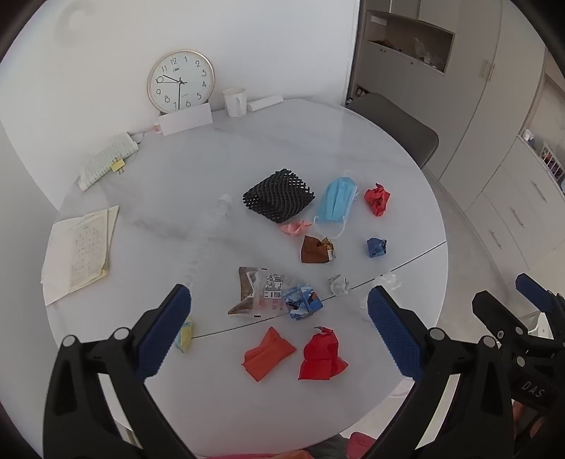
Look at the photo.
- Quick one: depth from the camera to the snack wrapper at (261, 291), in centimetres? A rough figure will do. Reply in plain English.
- In this image, the depth of the snack wrapper at (261, 291) is roughly 32cm.
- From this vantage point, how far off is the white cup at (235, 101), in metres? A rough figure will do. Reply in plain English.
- From where the picture was taken, the white cup at (235, 101) is about 0.66m away.
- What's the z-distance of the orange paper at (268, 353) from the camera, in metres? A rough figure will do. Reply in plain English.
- Seen from the camera, the orange paper at (268, 353) lies at a depth of 0.30m.
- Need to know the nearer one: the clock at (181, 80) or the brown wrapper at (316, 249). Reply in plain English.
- When the clock at (181, 80) and the brown wrapper at (316, 249) are compared by distance to the camera, the closer is the brown wrapper.
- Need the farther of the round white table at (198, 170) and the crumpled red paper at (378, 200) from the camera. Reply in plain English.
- Of the round white table at (198, 170) and the crumpled red paper at (378, 200), the one farther from the camera is the round white table.
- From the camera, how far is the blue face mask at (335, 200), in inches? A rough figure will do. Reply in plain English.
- The camera sees the blue face mask at (335, 200) at a depth of 17in.
